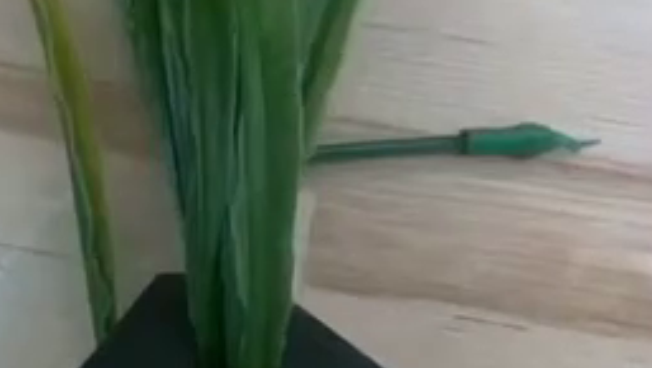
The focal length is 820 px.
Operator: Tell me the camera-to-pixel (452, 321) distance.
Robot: That's 4.8 in.
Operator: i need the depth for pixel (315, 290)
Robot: 4.7 in.
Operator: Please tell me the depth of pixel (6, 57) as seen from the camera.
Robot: About 4.4 in.
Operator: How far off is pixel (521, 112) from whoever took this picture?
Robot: Somewhere near 5.1 in.
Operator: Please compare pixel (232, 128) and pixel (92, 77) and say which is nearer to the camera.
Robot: Pixel (232, 128) is the nearer one.
